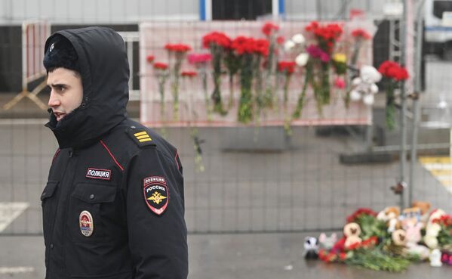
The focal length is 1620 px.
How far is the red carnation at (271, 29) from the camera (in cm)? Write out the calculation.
Edges: (263, 33), (276, 24)
Real size ≈ 14.5 cm
Size in the image = √((276 - 263)² + (33 - 24)²) = 16 px
Distance from the camera = focal length × real size / size in the image = 1620 × 14.5 / 16 = 1468.1 cm
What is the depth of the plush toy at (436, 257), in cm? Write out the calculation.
Edges: (435, 248), (435, 266)
Real size ≈ 14.5 cm
Size in the image = 266 - 248 = 18 px
Distance from the camera = focal length × real size / size in the image = 1620 × 14.5 / 18 = 1305.0 cm
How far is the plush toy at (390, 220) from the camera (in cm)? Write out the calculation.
Edges: (389, 206), (389, 233)
Real size ≈ 22.4 cm
Size in the image = 233 - 206 = 27 px
Distance from the camera = focal length × real size / size in the image = 1620 × 22.4 / 27 = 1344.0 cm
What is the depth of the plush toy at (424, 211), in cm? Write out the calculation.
Edges: (424, 201), (424, 223)
Real size ≈ 19.3 cm
Size in the image = 223 - 201 = 22 px
Distance from the camera = focal length × real size / size in the image = 1620 × 19.3 / 22 = 1421.2 cm
